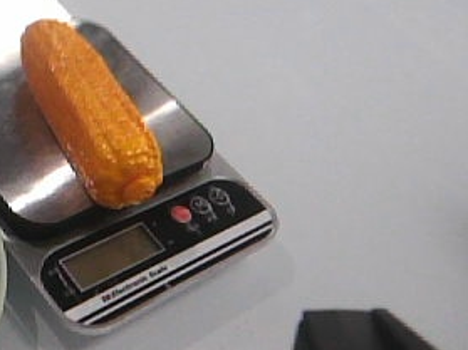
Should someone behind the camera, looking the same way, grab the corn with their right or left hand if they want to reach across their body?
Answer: right
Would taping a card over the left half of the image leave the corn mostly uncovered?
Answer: no
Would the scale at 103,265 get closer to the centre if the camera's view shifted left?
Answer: yes
